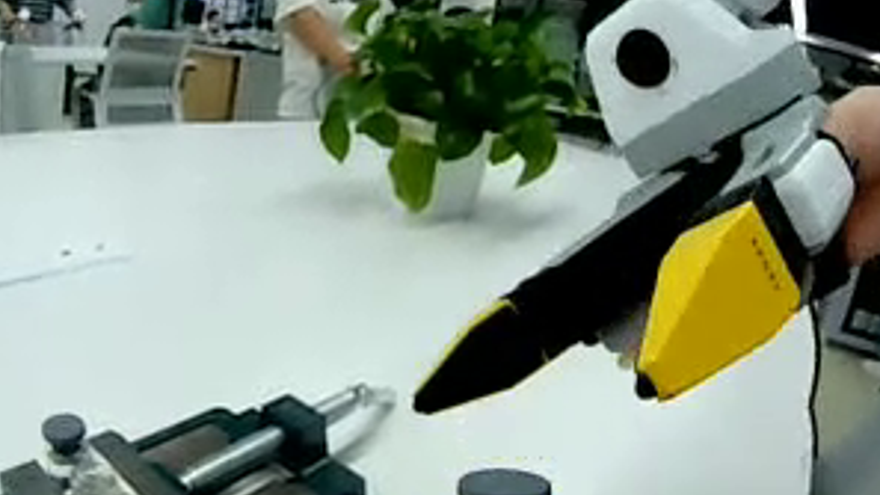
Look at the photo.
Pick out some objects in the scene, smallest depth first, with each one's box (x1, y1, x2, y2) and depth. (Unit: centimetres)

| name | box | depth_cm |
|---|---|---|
| green potted plant | [320, 0, 578, 216] | 74.7 |
| white office chair | [95, 30, 190, 127] | 268.4 |

